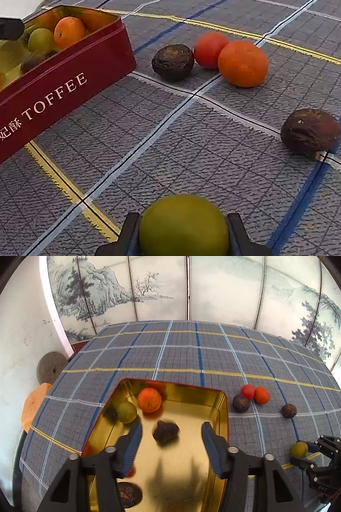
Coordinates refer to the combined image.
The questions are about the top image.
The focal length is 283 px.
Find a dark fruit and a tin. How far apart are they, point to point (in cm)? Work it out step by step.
Dark fruit: pixel (171, 62), depth ≈ 21.5 cm
Tin: pixel (33, 113), depth ≈ 19.9 cm
Gap across the image ≈ 11.6 cm
Depth gap = 21.5 − 19.9 = 1.6 cm
Distance = √(gap across the image² + depth gap²) = √(11.6² + 1.6²) = 11.7 cm
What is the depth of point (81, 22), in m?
0.294
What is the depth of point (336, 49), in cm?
23.0
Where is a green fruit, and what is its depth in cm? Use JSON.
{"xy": [183, 236], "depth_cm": 9.7}
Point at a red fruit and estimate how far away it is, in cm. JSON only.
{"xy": [210, 49], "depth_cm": 21.2}
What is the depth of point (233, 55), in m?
0.191
